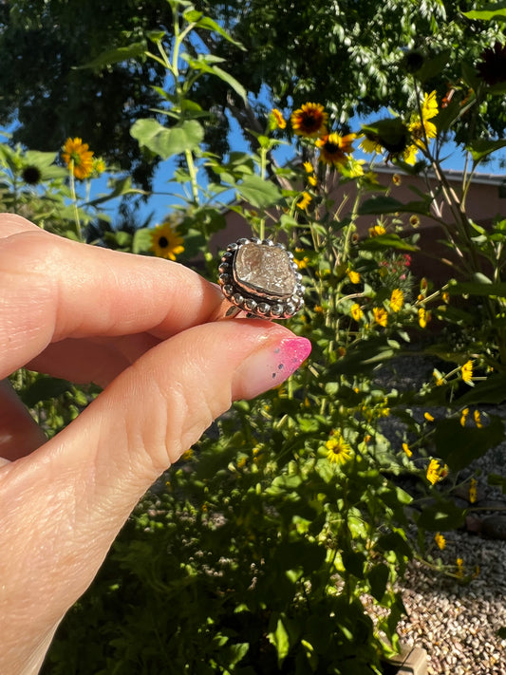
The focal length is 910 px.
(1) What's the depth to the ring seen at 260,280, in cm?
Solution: 17.3 cm
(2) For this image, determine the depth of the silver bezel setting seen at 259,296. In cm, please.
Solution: 17.5 cm
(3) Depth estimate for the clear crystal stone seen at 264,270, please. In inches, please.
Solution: 6.9 in
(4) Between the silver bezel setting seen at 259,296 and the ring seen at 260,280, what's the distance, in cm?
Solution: 0.4 cm
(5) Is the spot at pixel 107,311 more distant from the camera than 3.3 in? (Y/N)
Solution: Y
